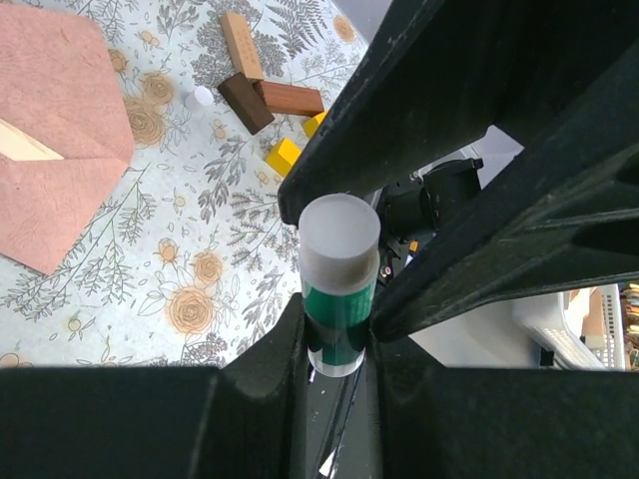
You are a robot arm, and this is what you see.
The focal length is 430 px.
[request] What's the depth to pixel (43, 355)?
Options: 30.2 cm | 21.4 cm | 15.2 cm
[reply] 30.2 cm
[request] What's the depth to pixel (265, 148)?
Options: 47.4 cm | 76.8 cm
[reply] 47.4 cm
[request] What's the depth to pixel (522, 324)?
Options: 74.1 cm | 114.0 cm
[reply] 74.1 cm
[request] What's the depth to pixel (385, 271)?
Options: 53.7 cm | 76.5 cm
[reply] 53.7 cm
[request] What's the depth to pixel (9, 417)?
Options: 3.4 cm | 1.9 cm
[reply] 3.4 cm
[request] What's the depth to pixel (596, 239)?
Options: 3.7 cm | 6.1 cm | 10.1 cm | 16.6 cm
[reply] 10.1 cm
